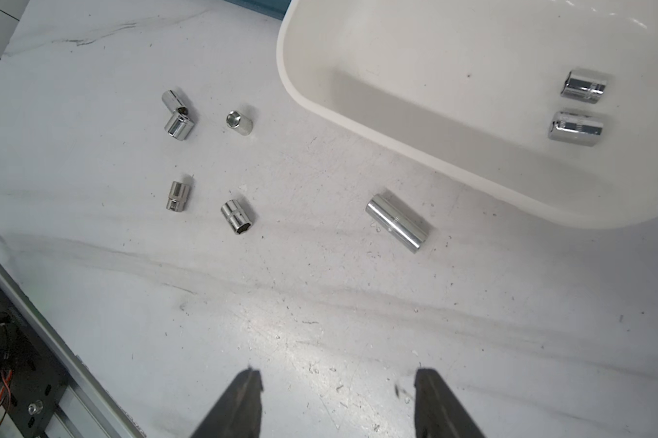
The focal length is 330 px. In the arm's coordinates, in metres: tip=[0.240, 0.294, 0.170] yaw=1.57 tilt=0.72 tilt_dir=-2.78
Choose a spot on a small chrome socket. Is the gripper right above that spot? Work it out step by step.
Small chrome socket: pixel (586, 84)
Where the gripper would land: (403, 318)
Gap right in the picture ≈ 0.125 m
Gap up in the picture ≈ 0.145 m
Picture right, in the arm's axes = (cos(yaw), sin(yaw)) = (cos(1.57), sin(1.57)) = (0.001, 1.000)
Picture up, in the arm's axes = (-sin(yaw), cos(yaw)) = (-1.000, 0.001)
Move = gap right × picture right + gap up × picture up = 0.125 × (0.001, 1.000) + 0.145 × (-1.000, 0.001) = (-0.145, 0.125) m
Goal = tip + move = (0.240, 0.294) + (-0.145, 0.125) = (0.095, 0.419) m
Length of the move = √((-0.145)² + 0.125²) = 0.191 m
Lined up (within 0.02 m)? 0.191 ≥ 0.02, so no
